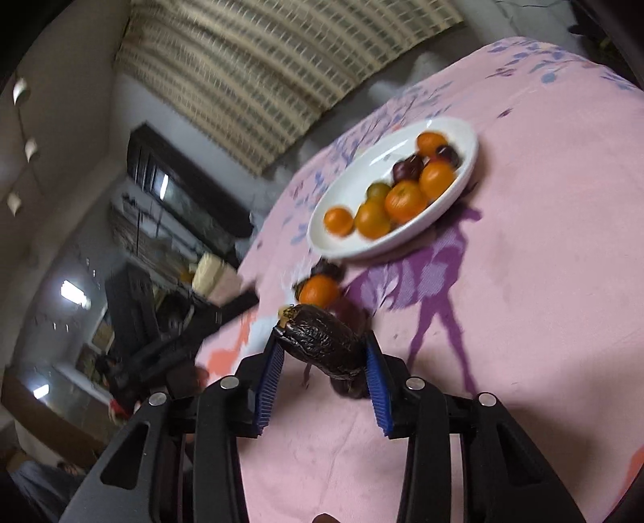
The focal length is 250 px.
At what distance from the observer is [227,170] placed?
1.533 meters

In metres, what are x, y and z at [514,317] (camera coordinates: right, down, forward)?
(0.114, 0.026, 0.114)

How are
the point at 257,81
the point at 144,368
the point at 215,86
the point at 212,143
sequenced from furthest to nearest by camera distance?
the point at 212,143 → the point at 215,86 → the point at 257,81 → the point at 144,368

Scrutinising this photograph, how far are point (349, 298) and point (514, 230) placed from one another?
6.75 inches

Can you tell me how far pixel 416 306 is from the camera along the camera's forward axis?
184mm

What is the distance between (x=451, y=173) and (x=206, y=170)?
5.979 feet

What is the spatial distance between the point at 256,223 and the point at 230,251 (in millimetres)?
609

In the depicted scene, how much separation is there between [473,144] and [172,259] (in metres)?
2.988

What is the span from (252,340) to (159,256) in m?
2.835

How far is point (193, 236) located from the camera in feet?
6.421

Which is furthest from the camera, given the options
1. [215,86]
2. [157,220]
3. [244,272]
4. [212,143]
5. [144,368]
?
[157,220]

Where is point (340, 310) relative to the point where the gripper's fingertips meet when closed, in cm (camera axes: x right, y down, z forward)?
(1.3, -0.7, 7.2)

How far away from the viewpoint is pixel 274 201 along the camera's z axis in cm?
135.0

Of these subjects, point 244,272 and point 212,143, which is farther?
point 212,143

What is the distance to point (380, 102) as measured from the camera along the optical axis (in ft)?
2.995

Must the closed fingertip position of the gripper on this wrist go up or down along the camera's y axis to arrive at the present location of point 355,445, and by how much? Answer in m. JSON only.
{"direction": "down", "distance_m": 0.083}

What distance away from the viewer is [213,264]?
447mm

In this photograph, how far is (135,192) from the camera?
174.3 cm

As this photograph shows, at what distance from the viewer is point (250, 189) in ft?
5.341

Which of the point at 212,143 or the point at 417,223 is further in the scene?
the point at 212,143

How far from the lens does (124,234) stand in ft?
8.266

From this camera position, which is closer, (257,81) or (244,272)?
(244,272)

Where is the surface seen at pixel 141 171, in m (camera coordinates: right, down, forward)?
(-1.462, -0.821, 1.467)

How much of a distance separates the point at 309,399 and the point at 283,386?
0.163 feet

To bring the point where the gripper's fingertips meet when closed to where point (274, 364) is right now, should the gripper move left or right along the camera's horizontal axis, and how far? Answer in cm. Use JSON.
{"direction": "left", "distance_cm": 2.2}

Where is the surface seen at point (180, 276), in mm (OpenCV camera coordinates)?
(-1880, 31, 2867)

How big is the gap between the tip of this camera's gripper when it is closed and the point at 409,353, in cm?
7.3
